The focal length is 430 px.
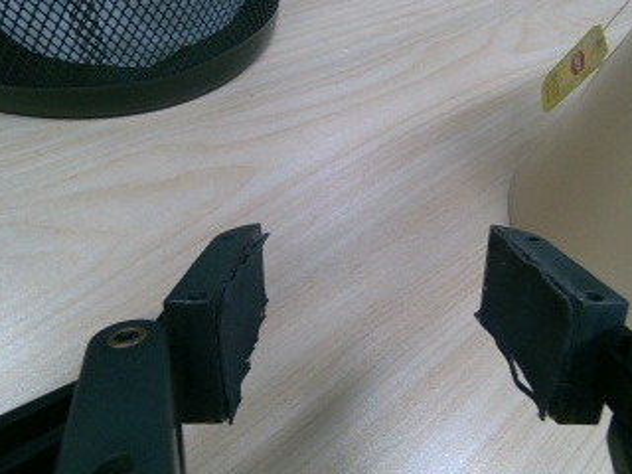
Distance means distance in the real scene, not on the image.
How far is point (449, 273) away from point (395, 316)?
0.032 meters

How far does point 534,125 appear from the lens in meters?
0.232

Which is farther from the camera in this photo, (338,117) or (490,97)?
(490,97)

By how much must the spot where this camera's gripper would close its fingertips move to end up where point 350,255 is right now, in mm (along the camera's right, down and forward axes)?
(-2, 0, 54)

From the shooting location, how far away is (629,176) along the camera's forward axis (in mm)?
129

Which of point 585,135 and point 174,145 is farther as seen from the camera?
point 174,145

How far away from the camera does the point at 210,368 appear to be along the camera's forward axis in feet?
0.240

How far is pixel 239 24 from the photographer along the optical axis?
20.2 cm

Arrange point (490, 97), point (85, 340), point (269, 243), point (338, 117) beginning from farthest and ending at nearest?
1. point (490, 97)
2. point (338, 117)
3. point (269, 243)
4. point (85, 340)

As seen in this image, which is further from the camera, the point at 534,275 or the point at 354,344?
the point at 354,344

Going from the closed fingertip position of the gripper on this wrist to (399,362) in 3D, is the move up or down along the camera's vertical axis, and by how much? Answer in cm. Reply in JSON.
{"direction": "down", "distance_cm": 3.6}

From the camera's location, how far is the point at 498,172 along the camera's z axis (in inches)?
8.15

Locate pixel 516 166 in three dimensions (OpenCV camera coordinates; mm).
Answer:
(102, -36, 212)

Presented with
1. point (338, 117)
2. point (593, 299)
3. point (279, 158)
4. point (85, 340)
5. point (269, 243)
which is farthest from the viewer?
point (338, 117)

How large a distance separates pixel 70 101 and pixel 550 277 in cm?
17.6

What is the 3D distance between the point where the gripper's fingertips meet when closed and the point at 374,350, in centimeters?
4.8

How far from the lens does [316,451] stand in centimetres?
12.9

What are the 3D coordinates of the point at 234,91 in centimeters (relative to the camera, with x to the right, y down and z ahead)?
(-3.8, -6.8, 20.3)

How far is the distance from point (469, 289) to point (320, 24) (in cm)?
17.1

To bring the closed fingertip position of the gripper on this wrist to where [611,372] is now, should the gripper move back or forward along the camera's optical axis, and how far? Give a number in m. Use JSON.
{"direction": "back", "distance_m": 0.047}

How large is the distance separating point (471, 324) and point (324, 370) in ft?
0.196

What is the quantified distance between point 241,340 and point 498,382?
109 millimetres

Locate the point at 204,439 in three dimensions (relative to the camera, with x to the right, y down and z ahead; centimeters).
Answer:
(-3.2, 5.9, 12.6)

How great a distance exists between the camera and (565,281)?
0.238 feet

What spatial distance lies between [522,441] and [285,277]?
0.099 metres

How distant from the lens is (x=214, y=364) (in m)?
0.073

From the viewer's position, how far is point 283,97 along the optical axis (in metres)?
0.207
